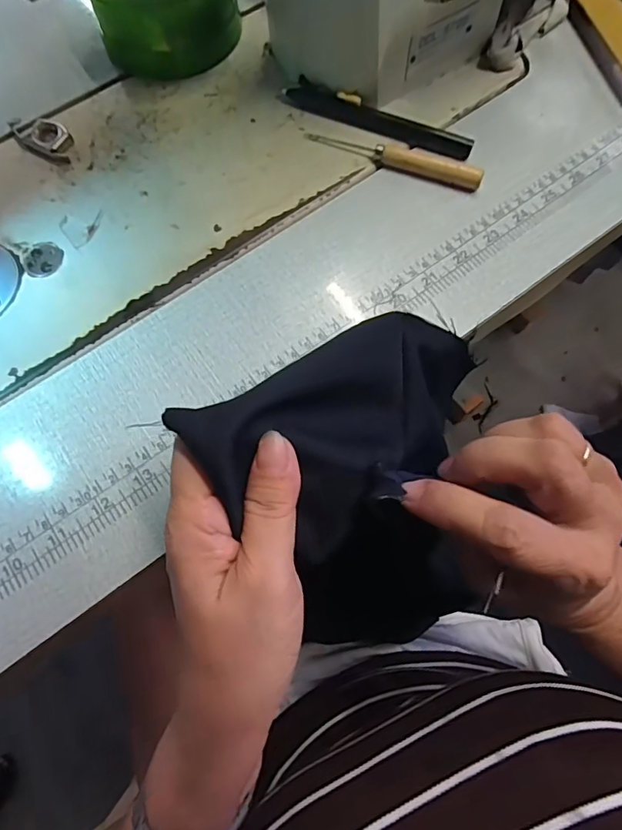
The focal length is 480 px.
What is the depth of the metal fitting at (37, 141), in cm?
32.9
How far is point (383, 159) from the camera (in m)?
0.31
